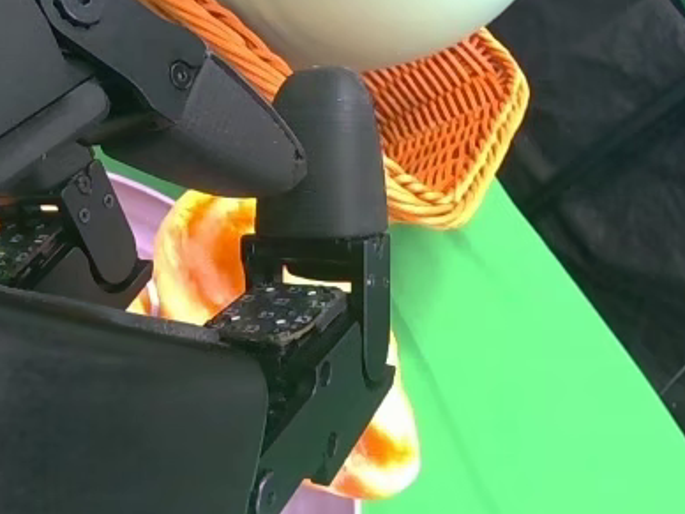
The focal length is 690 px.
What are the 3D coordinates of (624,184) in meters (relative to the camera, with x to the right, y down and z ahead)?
(0.324, -0.085, 0.832)

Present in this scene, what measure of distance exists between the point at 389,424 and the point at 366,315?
5.2 centimetres

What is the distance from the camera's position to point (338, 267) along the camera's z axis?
0.527 ft

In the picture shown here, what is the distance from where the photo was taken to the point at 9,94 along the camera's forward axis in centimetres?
8.9

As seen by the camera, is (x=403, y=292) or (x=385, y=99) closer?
(x=403, y=292)

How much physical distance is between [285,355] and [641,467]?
13.09 inches

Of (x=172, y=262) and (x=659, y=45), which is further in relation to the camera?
(x=659, y=45)

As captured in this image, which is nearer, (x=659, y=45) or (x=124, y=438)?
(x=124, y=438)

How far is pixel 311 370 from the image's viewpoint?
0.134 m

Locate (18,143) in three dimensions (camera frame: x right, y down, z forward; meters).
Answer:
(-0.047, -0.016, 0.094)

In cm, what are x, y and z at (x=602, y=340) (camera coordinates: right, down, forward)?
(16.2, 5.1, 45.4)

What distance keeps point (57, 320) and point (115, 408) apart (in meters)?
0.013

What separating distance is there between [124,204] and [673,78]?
708 mm

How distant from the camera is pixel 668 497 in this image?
400 millimetres

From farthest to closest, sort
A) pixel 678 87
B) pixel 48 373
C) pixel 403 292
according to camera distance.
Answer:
1. pixel 678 87
2. pixel 403 292
3. pixel 48 373

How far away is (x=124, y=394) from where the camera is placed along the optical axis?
0.083 m

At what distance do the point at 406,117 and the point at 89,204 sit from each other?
0.968 ft

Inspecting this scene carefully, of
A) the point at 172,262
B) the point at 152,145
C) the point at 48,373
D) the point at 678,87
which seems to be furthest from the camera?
the point at 678,87

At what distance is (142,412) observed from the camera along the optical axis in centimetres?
8.6

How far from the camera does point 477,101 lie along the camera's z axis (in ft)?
1.297

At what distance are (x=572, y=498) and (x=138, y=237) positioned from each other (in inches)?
9.57

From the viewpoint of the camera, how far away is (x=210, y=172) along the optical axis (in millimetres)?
129

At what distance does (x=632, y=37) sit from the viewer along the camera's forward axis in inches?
31.86
